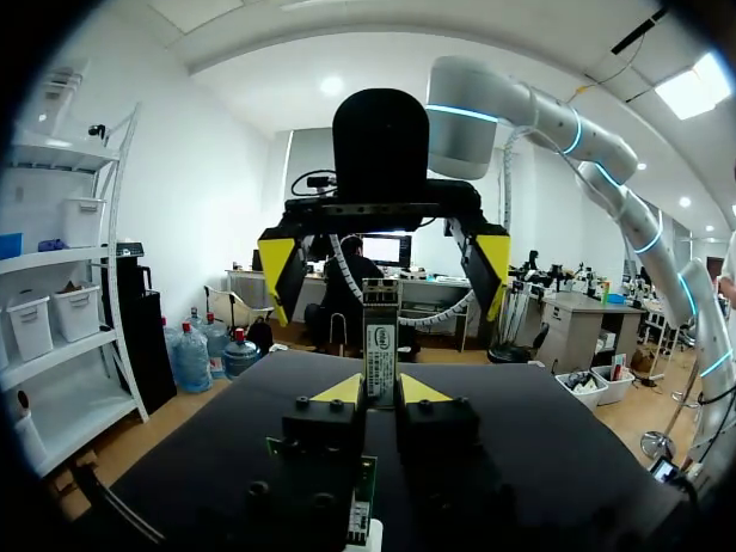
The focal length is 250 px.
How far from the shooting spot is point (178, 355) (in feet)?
4.118

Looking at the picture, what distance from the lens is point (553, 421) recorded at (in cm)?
28.7

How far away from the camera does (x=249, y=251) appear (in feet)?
9.428

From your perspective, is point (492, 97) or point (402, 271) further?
point (402, 271)

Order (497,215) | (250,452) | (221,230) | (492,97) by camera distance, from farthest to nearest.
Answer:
(497,215)
(221,230)
(250,452)
(492,97)

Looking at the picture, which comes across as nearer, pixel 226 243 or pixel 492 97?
pixel 492 97

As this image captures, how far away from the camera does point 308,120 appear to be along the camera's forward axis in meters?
2.579

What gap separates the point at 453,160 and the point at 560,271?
1.970 m

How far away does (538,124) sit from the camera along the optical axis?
0.250m

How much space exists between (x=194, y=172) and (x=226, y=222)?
2.368ft

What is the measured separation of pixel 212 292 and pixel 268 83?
1957 mm

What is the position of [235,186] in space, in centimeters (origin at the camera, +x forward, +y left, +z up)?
(244.3, 150.1, 100.8)

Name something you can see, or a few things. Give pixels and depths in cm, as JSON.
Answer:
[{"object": "optical module", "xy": [381, 336], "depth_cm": 10.5}]

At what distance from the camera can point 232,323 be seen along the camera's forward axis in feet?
5.802

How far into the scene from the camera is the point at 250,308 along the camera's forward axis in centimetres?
185.4

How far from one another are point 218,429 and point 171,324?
6.591 feet

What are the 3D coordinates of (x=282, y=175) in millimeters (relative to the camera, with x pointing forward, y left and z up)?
(2962, 1121, 1314)

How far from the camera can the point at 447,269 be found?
9.092 feet
